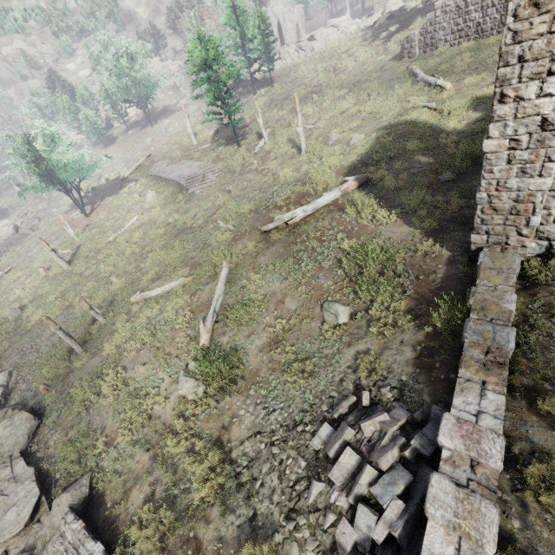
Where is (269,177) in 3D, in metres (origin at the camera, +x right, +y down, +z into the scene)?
(-0.59, -7.18, 19.91)

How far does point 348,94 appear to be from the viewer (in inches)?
949

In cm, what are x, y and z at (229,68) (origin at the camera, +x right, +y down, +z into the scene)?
(-402, -1740, 2316)

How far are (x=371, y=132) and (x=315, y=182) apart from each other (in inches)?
251

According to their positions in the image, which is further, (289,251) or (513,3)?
(289,251)

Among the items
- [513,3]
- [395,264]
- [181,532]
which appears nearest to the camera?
[513,3]

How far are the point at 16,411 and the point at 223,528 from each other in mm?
11040

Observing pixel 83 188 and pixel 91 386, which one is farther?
pixel 83 188

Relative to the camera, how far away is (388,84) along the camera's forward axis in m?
21.7

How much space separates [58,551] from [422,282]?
12116 millimetres

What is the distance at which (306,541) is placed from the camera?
5.11m

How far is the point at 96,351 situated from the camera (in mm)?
12844

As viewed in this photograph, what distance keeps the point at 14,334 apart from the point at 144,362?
14505mm

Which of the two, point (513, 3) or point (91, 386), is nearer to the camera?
point (513, 3)

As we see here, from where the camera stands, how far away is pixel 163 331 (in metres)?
11.6

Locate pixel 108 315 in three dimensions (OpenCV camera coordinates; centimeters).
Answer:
(-896, 200, 1474)

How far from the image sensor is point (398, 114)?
1752cm

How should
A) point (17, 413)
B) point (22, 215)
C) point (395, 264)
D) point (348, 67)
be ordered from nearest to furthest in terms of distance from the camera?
point (395, 264) < point (17, 413) < point (348, 67) < point (22, 215)

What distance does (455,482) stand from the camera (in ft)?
14.3

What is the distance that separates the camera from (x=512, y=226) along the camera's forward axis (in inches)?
285

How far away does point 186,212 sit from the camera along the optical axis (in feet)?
72.4

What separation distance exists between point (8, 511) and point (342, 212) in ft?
50.8

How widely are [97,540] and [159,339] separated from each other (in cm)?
604
